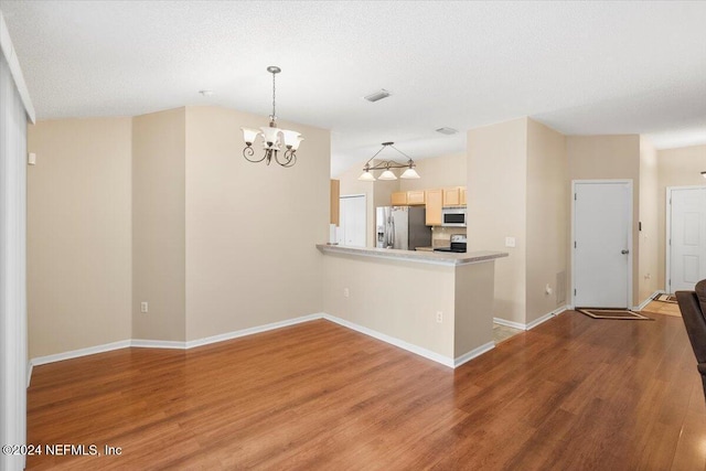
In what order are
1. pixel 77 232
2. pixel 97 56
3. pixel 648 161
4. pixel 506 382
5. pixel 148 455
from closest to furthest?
pixel 148 455, pixel 97 56, pixel 506 382, pixel 77 232, pixel 648 161

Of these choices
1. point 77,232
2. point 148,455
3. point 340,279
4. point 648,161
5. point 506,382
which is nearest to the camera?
point 148,455

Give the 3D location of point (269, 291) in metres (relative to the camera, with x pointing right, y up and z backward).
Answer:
(-1.07, -0.72, -4.41)

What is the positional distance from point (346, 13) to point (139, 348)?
387 centimetres

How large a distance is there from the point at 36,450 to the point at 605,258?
6780 millimetres

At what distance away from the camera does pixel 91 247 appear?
11.8 feet

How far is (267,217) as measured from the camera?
4.38 meters

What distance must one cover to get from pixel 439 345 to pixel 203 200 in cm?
297

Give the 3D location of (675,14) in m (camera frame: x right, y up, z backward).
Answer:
(2.04, 1.39, -2.17)

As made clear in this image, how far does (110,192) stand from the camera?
3.71 m

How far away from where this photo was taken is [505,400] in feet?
8.73

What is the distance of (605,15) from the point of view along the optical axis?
85.8 inches

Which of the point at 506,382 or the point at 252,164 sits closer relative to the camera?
the point at 506,382

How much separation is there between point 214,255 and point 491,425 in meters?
3.18

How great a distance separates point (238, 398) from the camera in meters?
2.72

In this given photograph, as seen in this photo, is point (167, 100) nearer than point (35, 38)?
No

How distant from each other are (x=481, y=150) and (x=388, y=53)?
8.83ft

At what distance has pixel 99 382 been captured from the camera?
299 cm

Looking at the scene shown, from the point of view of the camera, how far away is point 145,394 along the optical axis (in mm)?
2775

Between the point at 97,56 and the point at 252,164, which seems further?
the point at 252,164

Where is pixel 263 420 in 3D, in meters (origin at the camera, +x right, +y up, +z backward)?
(-0.63, -1.30, -2.42)

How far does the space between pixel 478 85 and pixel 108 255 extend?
4189 mm

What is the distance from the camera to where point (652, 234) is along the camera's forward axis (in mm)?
6012
